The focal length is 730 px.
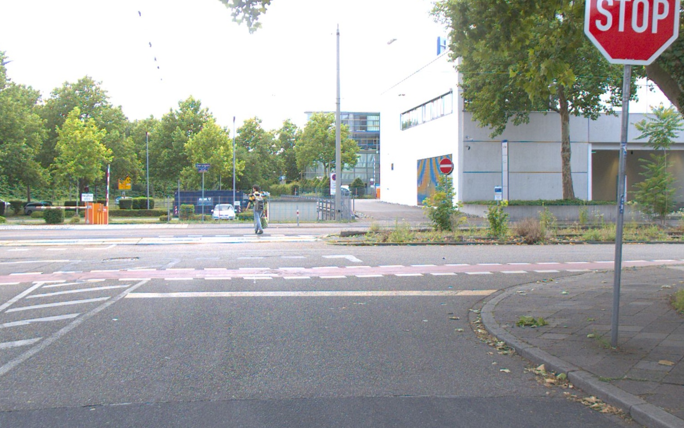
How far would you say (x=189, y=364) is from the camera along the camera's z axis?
22.0 ft

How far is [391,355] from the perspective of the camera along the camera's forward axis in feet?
23.2

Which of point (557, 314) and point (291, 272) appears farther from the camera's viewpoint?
point (291, 272)

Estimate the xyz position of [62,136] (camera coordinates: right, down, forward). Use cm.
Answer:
(-2877, -760, 7463)

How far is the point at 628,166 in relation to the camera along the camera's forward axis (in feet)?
188

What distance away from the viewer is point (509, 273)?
546 inches

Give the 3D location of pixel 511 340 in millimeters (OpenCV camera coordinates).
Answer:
(1780, 1268, 7725)

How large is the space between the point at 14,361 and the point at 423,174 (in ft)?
159

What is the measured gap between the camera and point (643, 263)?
14804mm

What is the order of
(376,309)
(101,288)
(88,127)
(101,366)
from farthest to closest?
1. (88,127)
2. (101,288)
3. (376,309)
4. (101,366)

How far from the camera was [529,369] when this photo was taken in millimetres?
6711

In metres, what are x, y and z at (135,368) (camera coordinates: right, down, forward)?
(-1.79, 1.28, 6.34)

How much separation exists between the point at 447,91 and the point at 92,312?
40.4 meters

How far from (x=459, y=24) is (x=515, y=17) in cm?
87

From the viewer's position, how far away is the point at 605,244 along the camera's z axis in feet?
70.5

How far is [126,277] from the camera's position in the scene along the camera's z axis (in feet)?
42.7

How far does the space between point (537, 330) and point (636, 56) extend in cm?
299

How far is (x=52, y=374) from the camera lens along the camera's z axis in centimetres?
609

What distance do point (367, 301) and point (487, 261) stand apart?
6423mm

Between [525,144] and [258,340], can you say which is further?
[525,144]

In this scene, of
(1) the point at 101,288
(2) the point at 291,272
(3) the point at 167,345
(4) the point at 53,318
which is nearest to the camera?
(3) the point at 167,345

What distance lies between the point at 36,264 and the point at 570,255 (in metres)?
12.3

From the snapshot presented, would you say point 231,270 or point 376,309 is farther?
point 231,270
